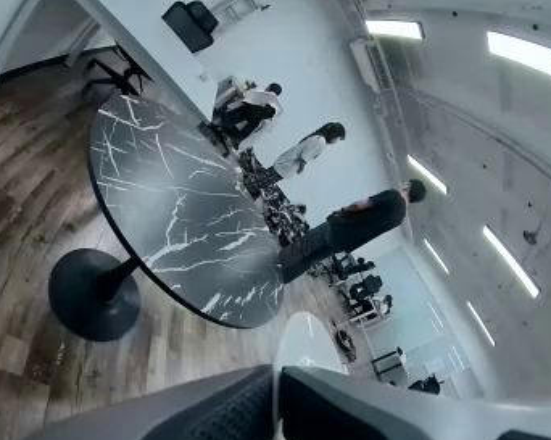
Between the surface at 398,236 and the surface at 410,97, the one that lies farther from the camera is the surface at 398,236.
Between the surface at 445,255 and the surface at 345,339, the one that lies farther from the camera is the surface at 445,255.
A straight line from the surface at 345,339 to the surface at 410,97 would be 4.7m long.
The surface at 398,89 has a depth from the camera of 4.1m.
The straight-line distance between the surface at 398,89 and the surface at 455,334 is 5.7m.
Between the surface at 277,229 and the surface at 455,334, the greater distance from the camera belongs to the surface at 455,334.
